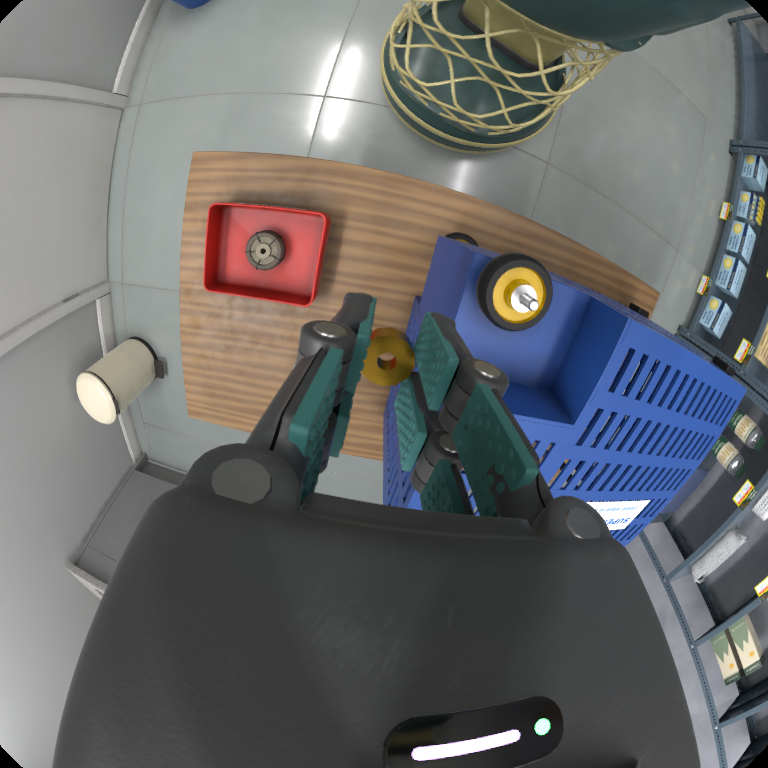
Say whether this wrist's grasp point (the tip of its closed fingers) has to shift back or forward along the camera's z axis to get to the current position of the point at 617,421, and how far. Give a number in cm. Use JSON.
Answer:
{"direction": "forward", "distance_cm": 9.6}

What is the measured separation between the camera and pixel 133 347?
1.11 metres

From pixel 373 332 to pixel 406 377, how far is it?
2.5 centimetres

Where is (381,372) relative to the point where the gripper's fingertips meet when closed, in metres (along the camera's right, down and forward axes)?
(-0.002, -0.001, 0.011)

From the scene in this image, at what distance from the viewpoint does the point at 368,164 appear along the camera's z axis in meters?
0.87

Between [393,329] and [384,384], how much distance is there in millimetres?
25

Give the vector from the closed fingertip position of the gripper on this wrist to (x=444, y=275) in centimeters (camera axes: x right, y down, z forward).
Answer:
(5.8, -10.2, 16.6)

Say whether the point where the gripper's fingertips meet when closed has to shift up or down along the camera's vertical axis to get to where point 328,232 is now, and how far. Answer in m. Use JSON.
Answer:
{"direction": "up", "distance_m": 0.202}

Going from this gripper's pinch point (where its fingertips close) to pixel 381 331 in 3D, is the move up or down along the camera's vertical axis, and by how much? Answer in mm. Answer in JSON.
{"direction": "up", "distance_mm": 19}

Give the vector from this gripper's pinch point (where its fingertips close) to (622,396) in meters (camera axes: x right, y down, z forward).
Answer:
(0.196, 0.014, 0.082)

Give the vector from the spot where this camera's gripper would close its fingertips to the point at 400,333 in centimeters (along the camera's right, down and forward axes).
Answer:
(0.6, -1.8, 0.9)

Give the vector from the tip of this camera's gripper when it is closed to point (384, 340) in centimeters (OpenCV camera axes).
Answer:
(-0.1, -1.4, 0.3)

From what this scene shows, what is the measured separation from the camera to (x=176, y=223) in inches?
36.73

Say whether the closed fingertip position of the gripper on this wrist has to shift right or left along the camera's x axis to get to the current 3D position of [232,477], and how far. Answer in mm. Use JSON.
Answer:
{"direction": "left", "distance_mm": 21}

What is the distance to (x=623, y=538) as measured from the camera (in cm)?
34.5

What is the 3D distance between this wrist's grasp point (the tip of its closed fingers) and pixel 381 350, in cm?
1.2

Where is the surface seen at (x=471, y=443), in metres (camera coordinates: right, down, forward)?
(0.023, 0.016, 0.082)

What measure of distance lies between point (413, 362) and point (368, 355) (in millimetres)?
20

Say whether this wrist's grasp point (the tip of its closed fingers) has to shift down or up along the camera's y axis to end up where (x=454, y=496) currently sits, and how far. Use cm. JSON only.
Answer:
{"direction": "down", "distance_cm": 3.7}

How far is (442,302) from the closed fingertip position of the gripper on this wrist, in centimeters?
18.1
